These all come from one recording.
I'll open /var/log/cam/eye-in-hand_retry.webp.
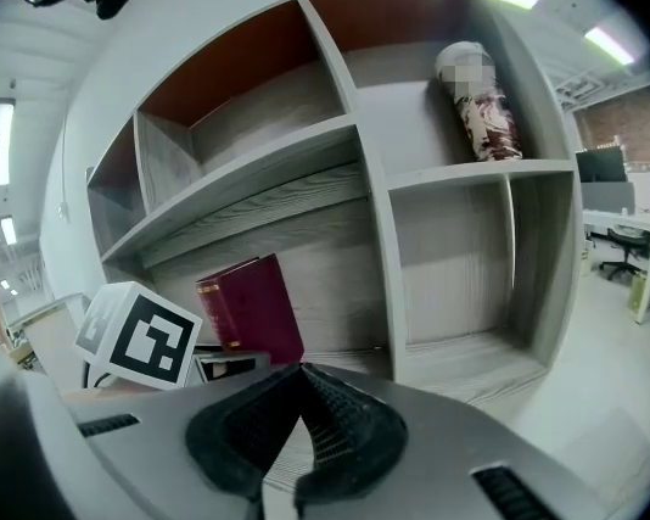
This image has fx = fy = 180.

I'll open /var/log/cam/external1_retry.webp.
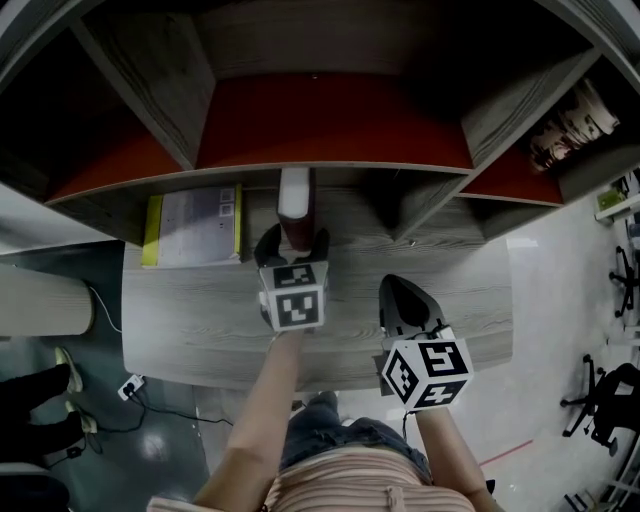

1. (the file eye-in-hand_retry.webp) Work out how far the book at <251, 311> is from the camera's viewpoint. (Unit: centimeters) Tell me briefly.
Approximately 23.2 centimetres.
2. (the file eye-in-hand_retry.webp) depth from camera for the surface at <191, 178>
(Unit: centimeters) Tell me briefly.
I'd say 28.8 centimetres.
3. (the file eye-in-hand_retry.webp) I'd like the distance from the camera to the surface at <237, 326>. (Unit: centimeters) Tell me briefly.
The camera is 19.9 centimetres from the surface at <237, 326>.
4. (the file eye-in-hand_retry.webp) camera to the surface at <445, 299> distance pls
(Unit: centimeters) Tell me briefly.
Roughly 28.7 centimetres from the viewpoint.
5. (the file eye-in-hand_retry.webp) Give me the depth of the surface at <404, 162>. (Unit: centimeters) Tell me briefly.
About 25.5 centimetres.
